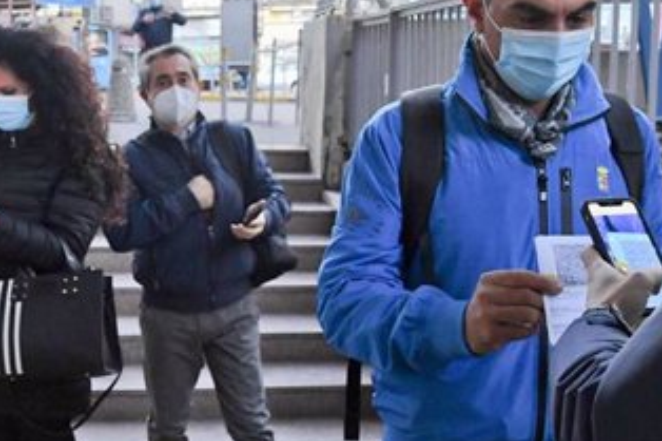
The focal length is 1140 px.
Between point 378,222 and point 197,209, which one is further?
point 197,209

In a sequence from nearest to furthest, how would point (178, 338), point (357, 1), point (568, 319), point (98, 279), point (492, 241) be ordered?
point (568, 319), point (492, 241), point (98, 279), point (178, 338), point (357, 1)

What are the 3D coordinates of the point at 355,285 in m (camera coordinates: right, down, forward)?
(0.05, 0.13, 2.21)

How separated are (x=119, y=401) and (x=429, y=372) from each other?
3667 mm

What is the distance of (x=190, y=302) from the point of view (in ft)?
14.2

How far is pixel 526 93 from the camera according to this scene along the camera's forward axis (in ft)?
7.45

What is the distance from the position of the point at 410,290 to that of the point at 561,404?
932 mm

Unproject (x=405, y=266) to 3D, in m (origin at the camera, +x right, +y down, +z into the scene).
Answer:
(0.15, 0.09, 2.27)

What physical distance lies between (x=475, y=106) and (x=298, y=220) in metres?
5.16

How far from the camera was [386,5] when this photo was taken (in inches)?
287

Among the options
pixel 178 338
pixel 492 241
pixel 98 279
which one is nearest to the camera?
pixel 492 241

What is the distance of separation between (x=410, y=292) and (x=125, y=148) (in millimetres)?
2472

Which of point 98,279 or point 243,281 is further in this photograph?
point 243,281

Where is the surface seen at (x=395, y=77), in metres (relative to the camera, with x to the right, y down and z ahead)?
(0.36, -0.81, 6.44)

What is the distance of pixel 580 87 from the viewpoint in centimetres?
237

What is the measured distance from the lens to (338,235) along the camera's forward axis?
2.28m

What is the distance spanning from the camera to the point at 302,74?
9.16 m

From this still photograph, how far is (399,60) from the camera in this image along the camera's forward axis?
20.8 feet

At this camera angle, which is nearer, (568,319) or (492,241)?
(568,319)

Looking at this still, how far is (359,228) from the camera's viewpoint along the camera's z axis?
2.23 m

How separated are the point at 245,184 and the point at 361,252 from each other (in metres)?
2.35

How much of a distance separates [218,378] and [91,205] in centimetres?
100

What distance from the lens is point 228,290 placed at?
4363mm
